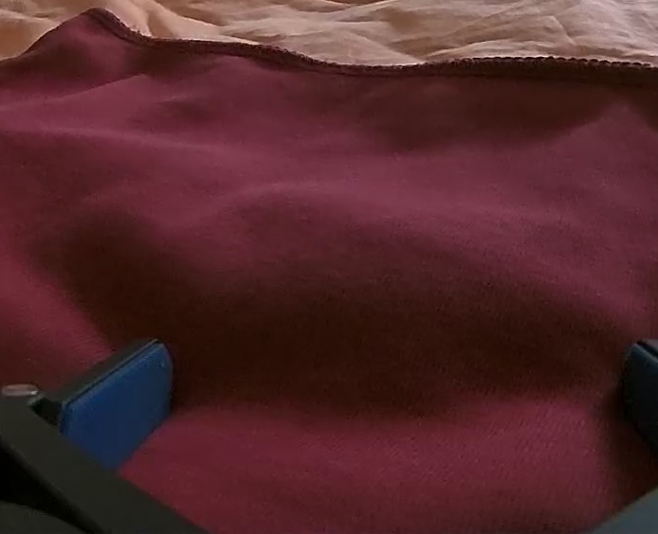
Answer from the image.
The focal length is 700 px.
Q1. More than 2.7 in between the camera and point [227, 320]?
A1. yes

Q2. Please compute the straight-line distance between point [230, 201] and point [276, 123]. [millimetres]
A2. approx 81 mm

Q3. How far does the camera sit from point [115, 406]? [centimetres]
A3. Depth: 11.3 cm.

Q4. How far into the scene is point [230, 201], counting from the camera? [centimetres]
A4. I'd estimate 19.9 cm.

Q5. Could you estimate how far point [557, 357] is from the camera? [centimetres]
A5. I'd estimate 14.8 cm.

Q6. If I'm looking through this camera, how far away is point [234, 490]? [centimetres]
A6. Estimated at 11.6 cm.

